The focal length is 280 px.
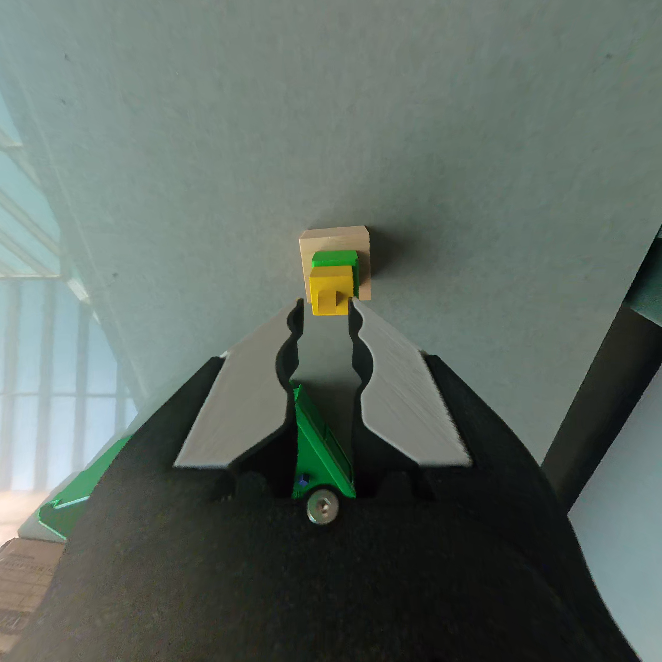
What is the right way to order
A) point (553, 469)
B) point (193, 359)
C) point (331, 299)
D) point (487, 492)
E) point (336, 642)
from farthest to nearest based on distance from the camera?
point (553, 469), point (193, 359), point (331, 299), point (487, 492), point (336, 642)

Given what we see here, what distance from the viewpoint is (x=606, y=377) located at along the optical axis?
4.934 feet

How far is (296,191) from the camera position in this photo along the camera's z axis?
23.1 cm

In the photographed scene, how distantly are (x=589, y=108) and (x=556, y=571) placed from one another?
29.3 cm

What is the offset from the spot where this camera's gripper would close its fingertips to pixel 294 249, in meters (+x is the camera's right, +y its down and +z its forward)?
(-0.033, -0.060, 0.101)

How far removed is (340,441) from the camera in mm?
364

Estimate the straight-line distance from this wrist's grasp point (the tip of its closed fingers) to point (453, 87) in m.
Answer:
0.19

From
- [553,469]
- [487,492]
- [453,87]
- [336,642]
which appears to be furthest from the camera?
[553,469]

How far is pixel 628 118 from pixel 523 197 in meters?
0.08

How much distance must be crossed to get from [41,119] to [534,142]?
14.84 inches

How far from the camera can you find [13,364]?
0.32 metres

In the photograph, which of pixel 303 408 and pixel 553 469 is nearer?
pixel 303 408

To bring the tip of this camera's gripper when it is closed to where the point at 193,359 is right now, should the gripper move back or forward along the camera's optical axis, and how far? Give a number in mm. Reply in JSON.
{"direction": "forward", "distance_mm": 159}

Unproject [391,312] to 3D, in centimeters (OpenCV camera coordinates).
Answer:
(6.0, -1.9, 27.8)

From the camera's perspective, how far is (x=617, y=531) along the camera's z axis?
162.3 centimetres

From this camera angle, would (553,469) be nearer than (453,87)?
No

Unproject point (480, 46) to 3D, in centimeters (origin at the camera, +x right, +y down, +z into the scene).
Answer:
(10.1, -19.2, 18.7)

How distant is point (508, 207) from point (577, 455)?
2.28 meters

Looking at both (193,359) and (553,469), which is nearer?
(193,359)

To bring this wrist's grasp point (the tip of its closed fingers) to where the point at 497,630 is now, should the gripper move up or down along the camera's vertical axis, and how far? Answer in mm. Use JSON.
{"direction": "down", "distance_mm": 56}

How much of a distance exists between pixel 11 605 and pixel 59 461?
25.1 cm

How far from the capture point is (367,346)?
0.329 ft

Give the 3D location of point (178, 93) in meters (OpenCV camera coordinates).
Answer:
(-0.112, -0.174, 0.204)

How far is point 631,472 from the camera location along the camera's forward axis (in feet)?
5.15

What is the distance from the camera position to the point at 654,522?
1.44m

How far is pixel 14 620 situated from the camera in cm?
41.2

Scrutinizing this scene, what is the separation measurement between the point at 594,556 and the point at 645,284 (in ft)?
8.16
